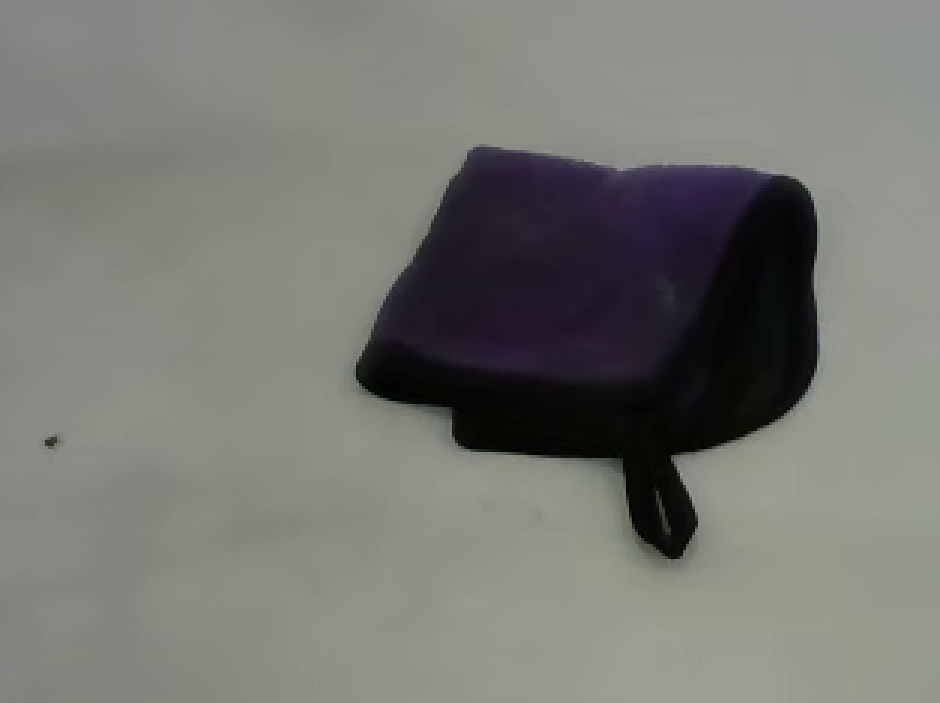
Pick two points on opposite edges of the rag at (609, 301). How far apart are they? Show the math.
True size ≈ 13.7 cm
Opposite edges: (438, 207), (795, 404)
Apparent size = sqrt((795 - 438)^2 + (404 - 207)^2) = 408 px
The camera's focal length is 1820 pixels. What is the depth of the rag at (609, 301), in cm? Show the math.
Depth = focal length * true size / apparent size = 1820 * 13.7 / 408 = 61.1 cm
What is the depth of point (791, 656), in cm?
52.8
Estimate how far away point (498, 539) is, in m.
0.548
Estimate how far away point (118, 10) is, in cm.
65.8
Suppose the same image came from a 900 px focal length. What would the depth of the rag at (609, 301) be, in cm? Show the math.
Depth = focal length * true size / apparent size = 900 * 13.7 / 408 = 30.2 cm
